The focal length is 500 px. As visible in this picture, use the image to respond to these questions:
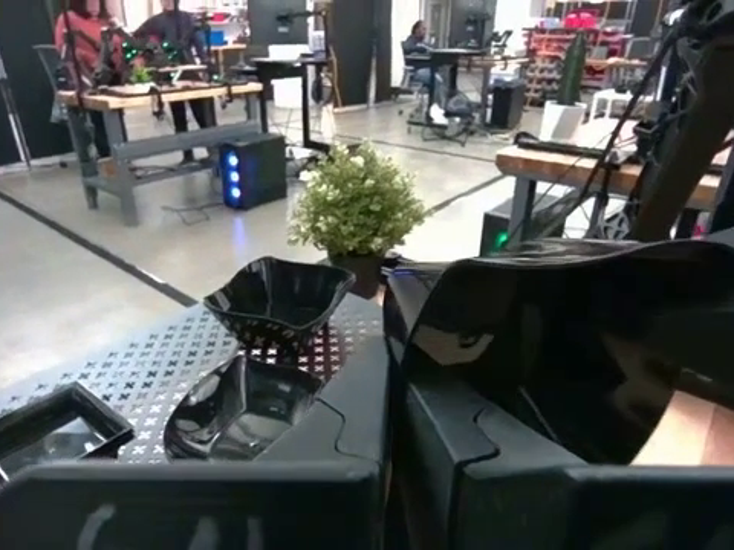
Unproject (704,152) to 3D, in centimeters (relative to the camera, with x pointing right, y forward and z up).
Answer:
(29.0, 43.3, 10.6)

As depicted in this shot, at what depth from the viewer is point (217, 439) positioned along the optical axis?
262mm

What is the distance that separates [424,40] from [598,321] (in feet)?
18.031

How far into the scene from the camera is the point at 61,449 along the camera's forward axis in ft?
0.824

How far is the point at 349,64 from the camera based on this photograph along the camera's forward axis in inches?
197.22

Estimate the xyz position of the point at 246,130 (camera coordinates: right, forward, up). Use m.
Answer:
(-0.932, 3.800, 1.117)

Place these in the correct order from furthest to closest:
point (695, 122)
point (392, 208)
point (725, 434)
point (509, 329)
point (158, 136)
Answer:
1. point (158, 136)
2. point (392, 208)
3. point (725, 434)
4. point (695, 122)
5. point (509, 329)

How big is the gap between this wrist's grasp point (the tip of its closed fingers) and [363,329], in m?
0.275

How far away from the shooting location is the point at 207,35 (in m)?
3.506

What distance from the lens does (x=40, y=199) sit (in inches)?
151.20

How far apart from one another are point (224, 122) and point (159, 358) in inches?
163.58

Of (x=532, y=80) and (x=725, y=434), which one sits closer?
(x=725, y=434)

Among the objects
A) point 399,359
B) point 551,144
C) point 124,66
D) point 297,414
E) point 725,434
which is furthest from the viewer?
point 124,66

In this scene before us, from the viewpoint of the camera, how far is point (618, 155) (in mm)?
1547

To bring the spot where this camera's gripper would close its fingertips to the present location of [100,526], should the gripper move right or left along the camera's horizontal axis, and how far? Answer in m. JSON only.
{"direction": "left", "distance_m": 0.025}

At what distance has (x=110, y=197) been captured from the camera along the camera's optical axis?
388.3 centimetres

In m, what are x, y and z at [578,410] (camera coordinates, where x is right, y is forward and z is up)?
(0.054, 0.128, -0.035)

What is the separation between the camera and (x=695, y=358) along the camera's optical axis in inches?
4.57

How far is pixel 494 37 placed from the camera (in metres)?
4.865

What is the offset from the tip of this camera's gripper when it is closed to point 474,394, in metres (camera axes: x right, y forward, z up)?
(0.011, -0.031, 0.001)

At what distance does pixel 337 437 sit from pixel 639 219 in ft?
1.762

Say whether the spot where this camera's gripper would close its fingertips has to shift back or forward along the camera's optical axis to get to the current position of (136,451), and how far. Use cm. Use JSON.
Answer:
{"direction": "forward", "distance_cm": 15.8}

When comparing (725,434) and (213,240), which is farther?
(213,240)

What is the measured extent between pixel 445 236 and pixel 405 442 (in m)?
3.030

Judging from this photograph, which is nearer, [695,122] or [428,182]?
[695,122]

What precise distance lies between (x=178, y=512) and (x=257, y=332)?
1.056 ft

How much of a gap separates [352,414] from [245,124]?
158.06 inches
